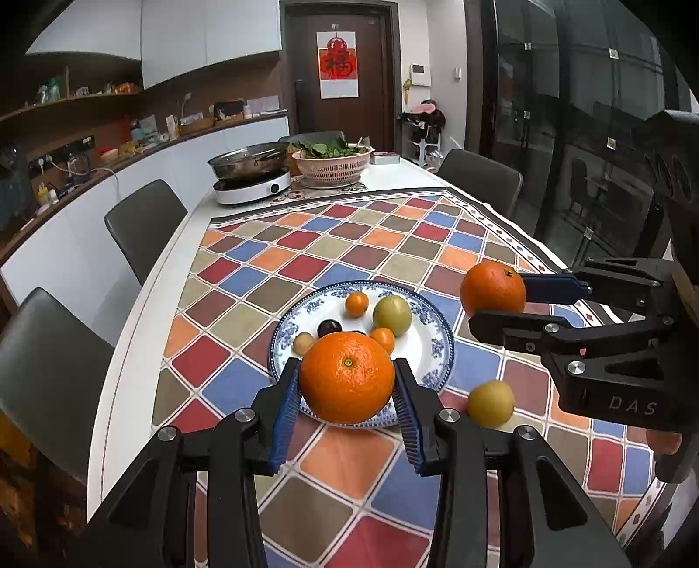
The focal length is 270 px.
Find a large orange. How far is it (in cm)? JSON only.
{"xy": [345, 373], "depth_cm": 9.5}
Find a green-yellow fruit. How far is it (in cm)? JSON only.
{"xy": [491, 401], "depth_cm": 20.8}
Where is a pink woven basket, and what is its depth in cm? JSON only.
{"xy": [328, 170], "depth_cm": 69.1}
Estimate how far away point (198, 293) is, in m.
0.415
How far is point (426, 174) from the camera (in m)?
0.882
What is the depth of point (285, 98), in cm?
161.5
